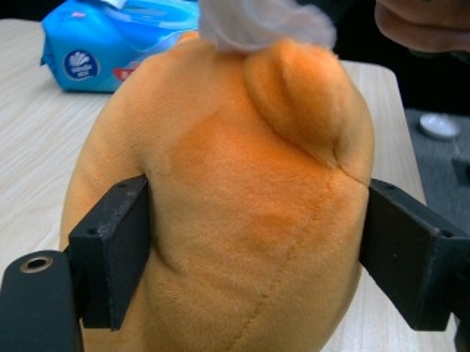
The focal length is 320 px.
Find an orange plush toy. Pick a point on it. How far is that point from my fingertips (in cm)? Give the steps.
Where the fingertips would meet: at (250, 197), depth ≈ 11.4 cm
Orange plush toy: at (235, 191), depth ≈ 7.5 cm
Ahead = object depth − fingertip depth = 7.5 − 11.4 = -3.9 cm
Right of the fingertips ≈ -0.7 cm
Down from the fingertips ≈ -0.4 cm
Straight-line distance = √(ahead² + right² + down²) = √((-3.9)² + (-0.7)² + (-0.4)²) = 4.0 cm
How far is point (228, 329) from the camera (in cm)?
7.4
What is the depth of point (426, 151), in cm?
135.1
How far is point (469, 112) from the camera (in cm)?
129.1
